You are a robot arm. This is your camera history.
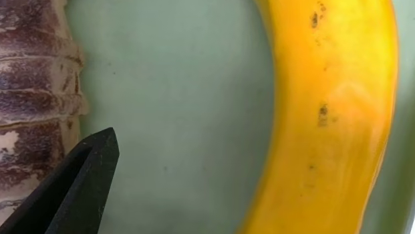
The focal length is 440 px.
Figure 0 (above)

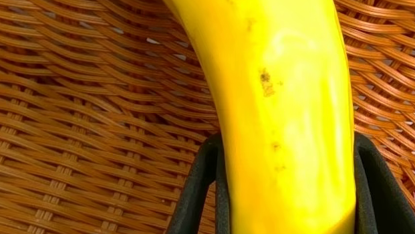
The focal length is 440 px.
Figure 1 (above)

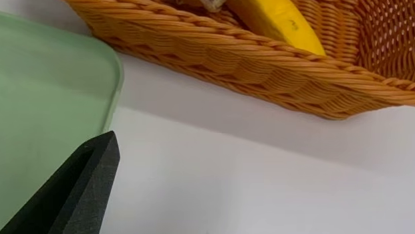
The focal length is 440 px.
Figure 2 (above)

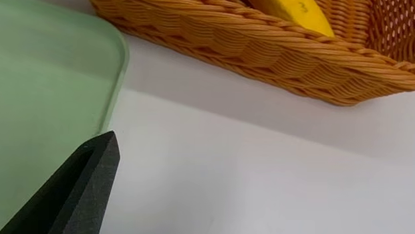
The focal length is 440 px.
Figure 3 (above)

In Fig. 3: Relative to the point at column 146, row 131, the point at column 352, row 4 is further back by 9.5 cm.
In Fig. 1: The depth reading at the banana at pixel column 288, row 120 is 8.3 cm.
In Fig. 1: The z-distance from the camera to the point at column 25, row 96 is 17.5 cm.
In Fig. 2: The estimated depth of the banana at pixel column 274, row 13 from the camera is 34.6 cm.
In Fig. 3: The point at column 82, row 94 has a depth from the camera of 31.0 cm.
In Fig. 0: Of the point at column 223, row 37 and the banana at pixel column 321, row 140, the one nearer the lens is the banana at pixel column 321, row 140.
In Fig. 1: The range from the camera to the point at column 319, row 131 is 8.4 cm.
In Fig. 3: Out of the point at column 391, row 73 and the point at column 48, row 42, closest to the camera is the point at column 391, row 73.
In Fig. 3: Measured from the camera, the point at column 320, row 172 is 31.9 cm away.
